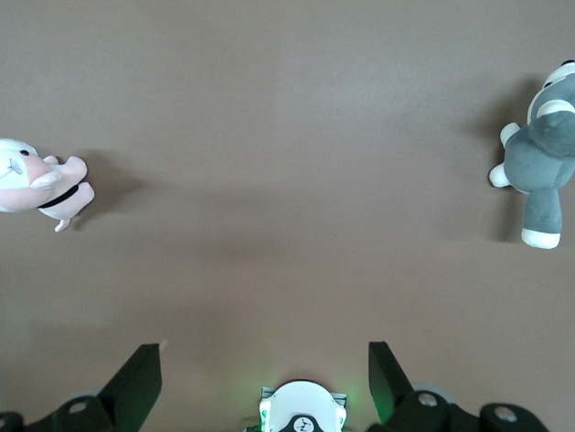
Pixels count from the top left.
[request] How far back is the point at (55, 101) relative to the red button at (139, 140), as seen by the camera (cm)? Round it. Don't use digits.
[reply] not in this picture
[request] Of the two, the point at (342, 371) and the husky at (540, 149), which is closest to the camera?
[reply] the husky at (540, 149)
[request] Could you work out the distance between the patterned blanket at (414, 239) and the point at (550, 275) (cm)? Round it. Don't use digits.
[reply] not in this picture
[request] The point at (473, 234) is how far from the point at (405, 26) (cm)? Round it. Don't use digits.
[reply] thirty-nine centimetres
